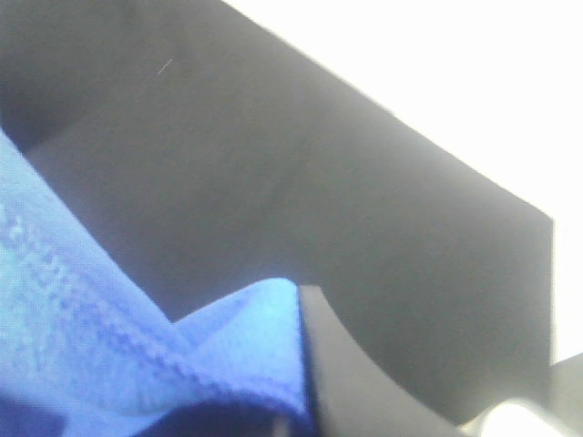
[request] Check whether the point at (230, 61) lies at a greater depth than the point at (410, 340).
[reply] Yes.
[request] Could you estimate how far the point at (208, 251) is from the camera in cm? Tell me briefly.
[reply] Close to 62.2 cm.
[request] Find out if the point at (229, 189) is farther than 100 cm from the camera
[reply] No.
